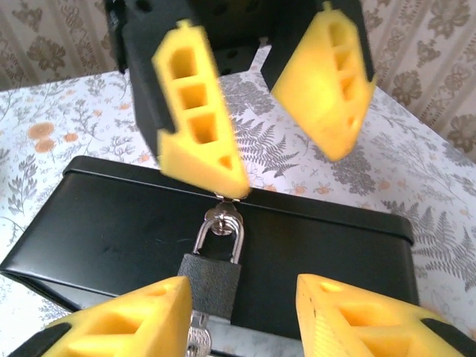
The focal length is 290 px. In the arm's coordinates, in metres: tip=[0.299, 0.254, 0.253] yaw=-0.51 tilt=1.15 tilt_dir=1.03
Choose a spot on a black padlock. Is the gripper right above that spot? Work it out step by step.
Black padlock: at (213, 285)
Spot straight below the gripper: (234, 335)
Gap right in the image ~ -0.011 m
Gap up in the image ~ 0.020 m
Image right, in the arm's axes = (cos(yaw), sin(yaw)) = (cos(-0.51), sin(-0.51)) = (0.873, -0.488)
Image up, in the arm's axes = (-sin(yaw), cos(yaw)) = (0.488, 0.873)
Move = gap right * image right + gap up * image up = -0.011 * (0.873, -0.488) + 0.020 * (0.488, 0.873) = (0.000, 0.023) m
New position = tip + move = (0.299, 0.254) + (0.000, 0.023) = (0.299, 0.277) m
Distance to move = sqrt(0.000**2 + 0.023**2) = 0.023 m
Lined up (within 0.02 m)? 0.023 >= 0.02, so no
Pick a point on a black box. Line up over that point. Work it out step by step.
Black box: at (111, 231)
Spot straight below the gripper: (234, 335)
Gap right in the image ~ -0.073 m
Gap up in the image ~ 0.055 m
Image right, in the arm's axes = (cos(yaw), sin(yaw)) = (cos(-0.51), sin(-0.51)) = (0.873, -0.488)
Image up, in the arm's axes = (-sin(yaw), cos(yaw)) = (0.488, 0.873)
Move = gap right * image right + gap up * image up = -0.073 * (0.873, -0.488) + 0.055 * (0.488, 0.873) = (-0.037, 0.084) m
New position = tip + move = (0.299, 0.254) + (-0.037, 0.084) = (0.262, 0.338) m
Distance to move = sqrt((-0.037)**2 + 0.084**2) = 0.092 m
Already lined up (within 0.02 m)? 0.092 >= 0.02, so no
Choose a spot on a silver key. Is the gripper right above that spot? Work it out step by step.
Silver key: at (195, 343)
Spot straight below the gripper: (234, 335)
Gap right in the image ~ -0.019 m
Gap up in the image ~ -0.004 m
Image right, in the arm's axes = (cos(yaw), sin(yaw)) = (cos(-0.51), sin(-0.51)) = (0.873, -0.488)
Image up, in the arm's axes = (-sin(yaw), cos(yaw)) = (0.488, 0.873)
Move = gap right * image right + gap up * image up = -0.019 * (0.873, -0.488) + (-0.004) * (0.488, 0.873) = (-0.019, 0.006) m
New position = tip + move = (0.299, 0.254) + (-0.019, 0.006) = (0.280, 0.260) m
Distance to move = sqrt((-0.019)**2 + 0.006**2) = 0.01992 m
Lined up (within 0.02 m)? 0.01992 < 0.02, so yes
